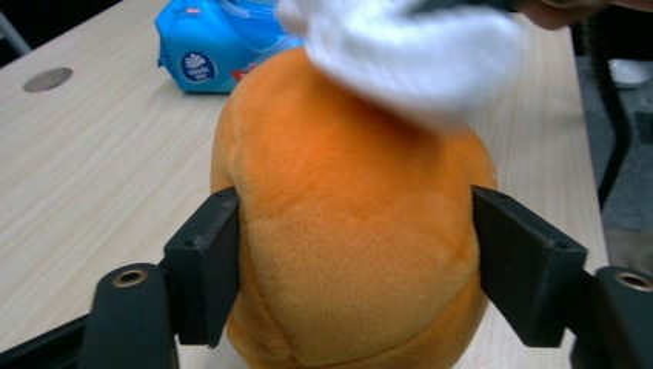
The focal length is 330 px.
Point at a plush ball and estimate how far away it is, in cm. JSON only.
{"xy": [361, 297], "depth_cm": 7.1}
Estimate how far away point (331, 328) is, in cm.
7.1
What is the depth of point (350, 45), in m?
0.063
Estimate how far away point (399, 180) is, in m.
0.079
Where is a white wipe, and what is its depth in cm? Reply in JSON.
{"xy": [428, 62], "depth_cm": 5.9}
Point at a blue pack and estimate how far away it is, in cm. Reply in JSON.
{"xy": [224, 34], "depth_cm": 26.5}
